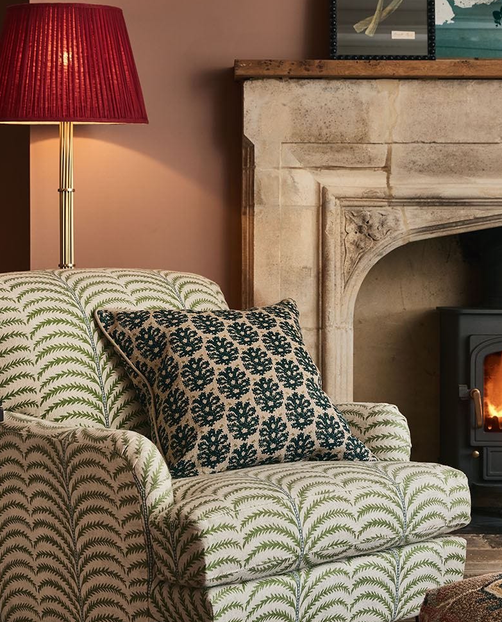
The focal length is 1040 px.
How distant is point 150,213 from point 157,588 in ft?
5.64

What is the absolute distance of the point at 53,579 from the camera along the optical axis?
6.90 ft

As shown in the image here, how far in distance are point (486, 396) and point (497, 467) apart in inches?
9.8

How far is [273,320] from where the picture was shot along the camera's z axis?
8.12ft

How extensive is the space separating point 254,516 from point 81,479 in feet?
1.16

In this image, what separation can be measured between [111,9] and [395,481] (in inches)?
63.0

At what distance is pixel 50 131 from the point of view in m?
3.37

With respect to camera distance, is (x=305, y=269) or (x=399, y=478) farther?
(x=305, y=269)

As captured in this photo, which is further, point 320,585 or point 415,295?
point 415,295

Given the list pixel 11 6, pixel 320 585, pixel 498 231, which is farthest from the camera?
pixel 498 231

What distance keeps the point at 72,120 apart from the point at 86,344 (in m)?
0.75

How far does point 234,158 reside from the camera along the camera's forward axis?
11.2 ft

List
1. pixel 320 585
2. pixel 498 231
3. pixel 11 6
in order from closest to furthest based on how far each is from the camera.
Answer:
pixel 320 585, pixel 11 6, pixel 498 231

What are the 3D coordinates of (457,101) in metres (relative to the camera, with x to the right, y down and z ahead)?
(0.67, -0.68, 3.38)

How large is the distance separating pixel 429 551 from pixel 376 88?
166cm

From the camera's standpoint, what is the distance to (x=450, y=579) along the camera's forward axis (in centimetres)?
233

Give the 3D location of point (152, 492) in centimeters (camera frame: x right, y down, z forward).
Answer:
(-18, 34, 193)

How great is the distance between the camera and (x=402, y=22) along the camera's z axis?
340 cm

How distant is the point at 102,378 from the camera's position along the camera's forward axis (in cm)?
242

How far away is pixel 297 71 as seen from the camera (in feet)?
10.9

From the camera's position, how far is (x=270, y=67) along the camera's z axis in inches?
130

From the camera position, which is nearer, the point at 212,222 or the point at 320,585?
the point at 320,585

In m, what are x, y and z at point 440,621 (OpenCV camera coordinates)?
(0.26, 0.43, 1.47)
